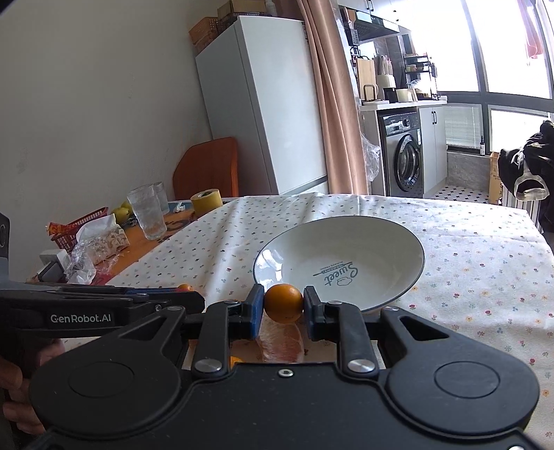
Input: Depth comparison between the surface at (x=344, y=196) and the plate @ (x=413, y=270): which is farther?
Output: the surface at (x=344, y=196)
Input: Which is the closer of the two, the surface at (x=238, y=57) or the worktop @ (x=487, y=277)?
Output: the worktop @ (x=487, y=277)
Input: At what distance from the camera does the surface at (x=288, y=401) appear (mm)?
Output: 45 millimeters
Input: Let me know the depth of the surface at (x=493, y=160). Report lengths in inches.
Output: 65 inches
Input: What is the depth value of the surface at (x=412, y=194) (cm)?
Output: 187 centimeters
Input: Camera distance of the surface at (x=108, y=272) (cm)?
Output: 47 centimeters
